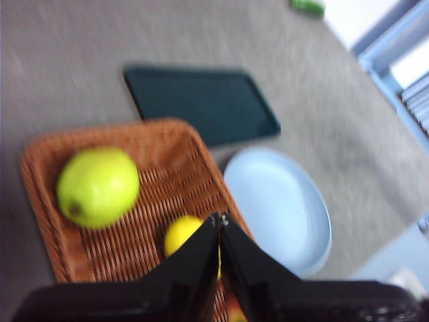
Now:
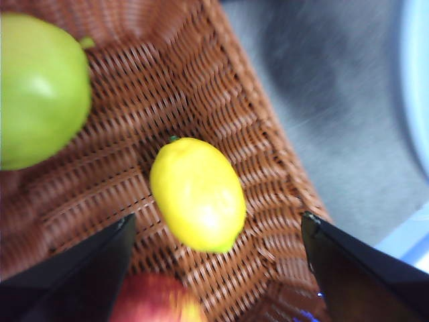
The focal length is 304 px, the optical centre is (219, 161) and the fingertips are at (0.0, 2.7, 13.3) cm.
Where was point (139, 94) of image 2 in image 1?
[156, 197]
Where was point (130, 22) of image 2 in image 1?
[154, 158]
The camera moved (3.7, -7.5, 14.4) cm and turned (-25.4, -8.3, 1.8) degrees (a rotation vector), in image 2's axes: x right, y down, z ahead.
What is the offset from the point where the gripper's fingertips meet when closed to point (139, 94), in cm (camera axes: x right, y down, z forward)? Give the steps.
Match in image 1: (156, 197)
Lens distortion: small
Without the rotation = (156, 197) rotated by (25.4, 8.3, -1.8) degrees = (199, 60)
Shift in x = 199 − 139 = 60 px
Pixels from centre = 199 − 219 = -20 px
Depth = (focal length × move right − pixels from centre × move ahead) ÷ shift = (304 × 3.7 − (-20) × 14.4) ÷ 60 = (1124.8 − (-288)) ÷ 60 = 1412.8 ÷ 60 = 23.5 cm
Right of the camera = (x − centre x) × depth ÷ focal length = (139 − 219) × 23.5 ÷ 304 = -6.2 cm
Down from the camera = (y − centre y) × depth ÷ focal length = (94 − 161) × 23.5 ÷ 304 = -5.2 cm
From the fingertips = (right, down, depth) − fingertips = (-6.2, -5.2, 23.5) − (0.0, 2.7, 13.3) = (-6.2, -7.9, 10.2) cm
Between the fingers? no
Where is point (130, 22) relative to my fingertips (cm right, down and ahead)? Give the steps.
Match in image 1: (154, 158)
Lens distortion: small
Without the rotation = (154, 158) rotated by (25.4, 8.3, -1.8) degrees = (193, 16)
Shift in x = 193 − 130 = 63 px
Pixels from centre = 193 − 219 = -26 px
Depth = (focal length × move right − pixels from centre × move ahead) ÷ shift = (304 × 3.7 − (-26) × 14.4) ÷ 63 = (1124.8 − (-374.4)) ÷ 63 = 1499.2 ÷ 63 = 23.8 cm
Right of the camera = (x − centre x) × depth ÷ focal length = (130 − 219) × 23.8 ÷ 304 = -7.0 cm
Down from the camera = (y − centre y) × depth ÷ focal length = (22 − 161) × 23.8 ÷ 304 = -10.9 cm
From the fingertips = (right, down, depth) − fingertips = (-7.0, -10.9, 23.8) − (0.0, 2.7, 13.3) = (-7.0, -13.6, 10.5) cm
Between the fingers? no
